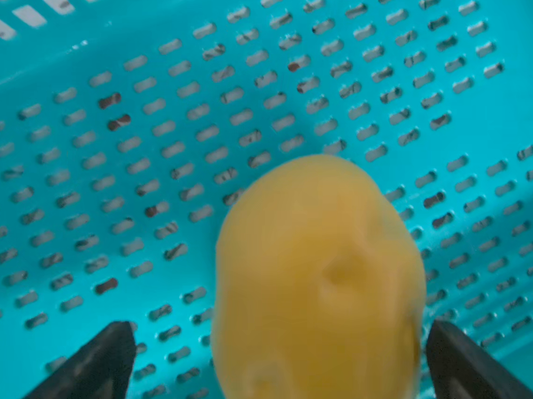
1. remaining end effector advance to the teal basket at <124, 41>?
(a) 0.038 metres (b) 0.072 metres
(b) 0.072 metres
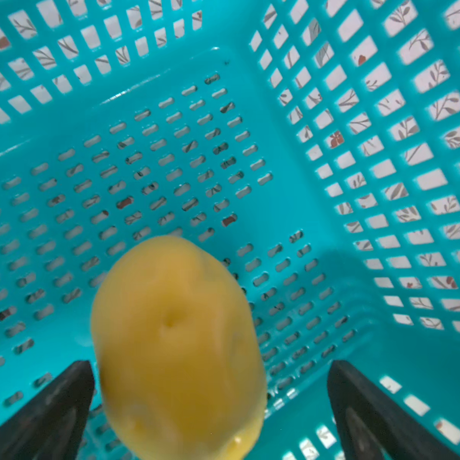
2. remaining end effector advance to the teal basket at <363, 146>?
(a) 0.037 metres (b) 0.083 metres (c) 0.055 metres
(c) 0.055 metres
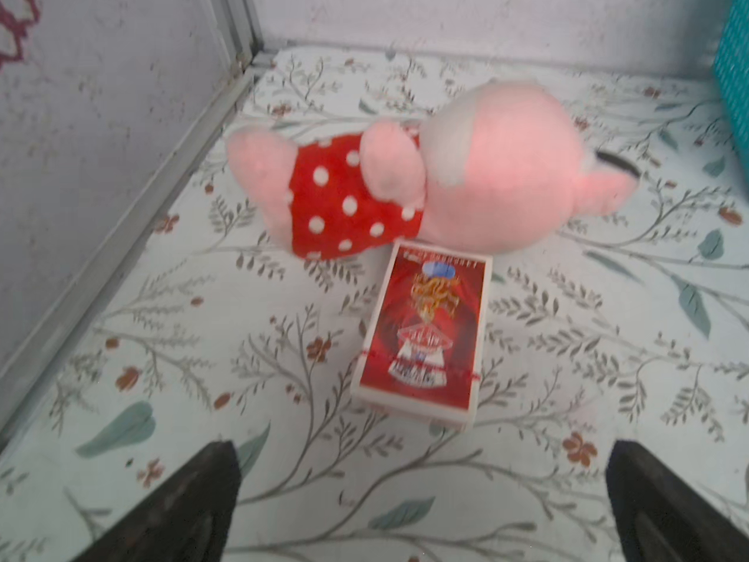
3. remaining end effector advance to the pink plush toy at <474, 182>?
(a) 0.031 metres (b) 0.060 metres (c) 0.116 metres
(c) 0.116 metres
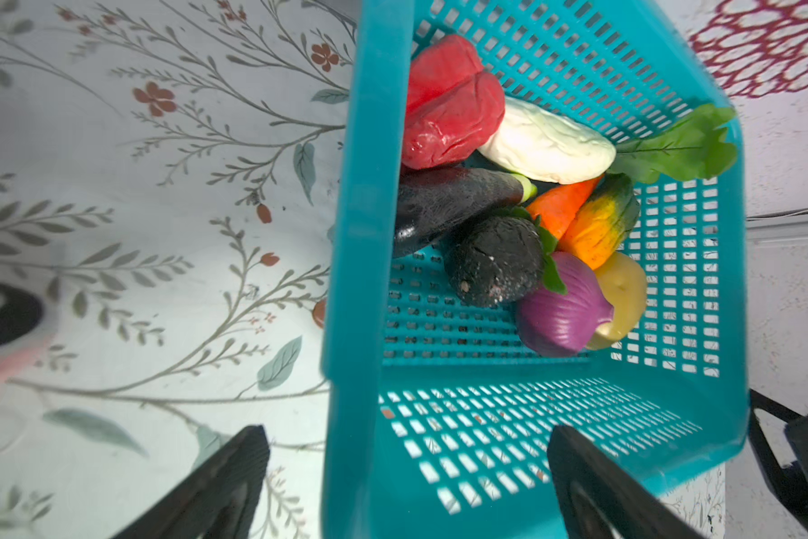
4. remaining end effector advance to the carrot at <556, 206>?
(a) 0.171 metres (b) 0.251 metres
(a) 0.171 metres
